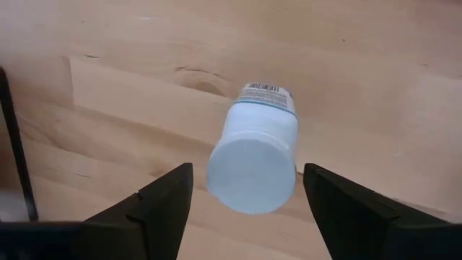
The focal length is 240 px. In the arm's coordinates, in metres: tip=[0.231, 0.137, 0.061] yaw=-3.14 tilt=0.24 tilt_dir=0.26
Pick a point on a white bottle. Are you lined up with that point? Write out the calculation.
White bottle: at (250, 168)
Going straight down, the gripper lands at: (251, 172)
Offset right in the image ~ 0.001 m
Offset up in the image ~ 0.008 m
Image right, in the arm's axes = (cos(yaw), sin(yaw)) = (cos(-3.14), sin(-3.14)) = (-1.000, -0.002)
Image up, in the arm's axes = (-sin(yaw), cos(yaw)) = (0.002, -1.000)
Move = offset right * image right + offset up * image up = 0.001 * (-1.000, -0.002) + 0.008 * (0.002, -1.000) = (-0.001, -0.008) m
Target = tip + move = (0.231, 0.137) + (-0.001, -0.008) = (0.230, 0.129) m
Distance to move = sqrt((-0.001)**2 + (-0.008)**2) = 0.008 m
Lined up (within 0.02 m)? 0.008 < 0.02, so yes
